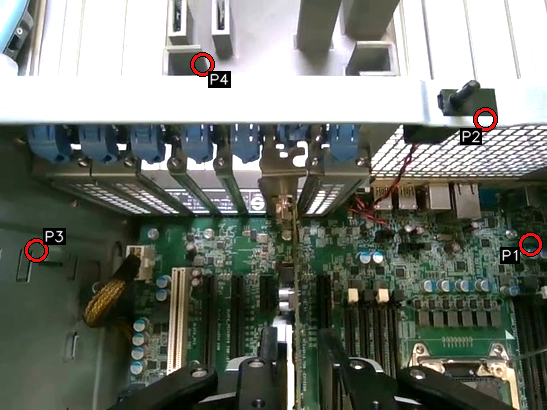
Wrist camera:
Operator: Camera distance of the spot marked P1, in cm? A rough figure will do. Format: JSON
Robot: {"result_cm": 25}
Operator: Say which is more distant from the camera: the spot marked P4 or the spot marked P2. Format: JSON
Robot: {"result": "spot marked P4"}
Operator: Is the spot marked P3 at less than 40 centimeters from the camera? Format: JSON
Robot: {"result": true}
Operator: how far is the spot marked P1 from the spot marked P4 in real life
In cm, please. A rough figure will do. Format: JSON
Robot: {"result_cm": 29}
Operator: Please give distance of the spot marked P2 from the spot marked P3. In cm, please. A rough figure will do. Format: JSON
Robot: {"result_cm": 19}
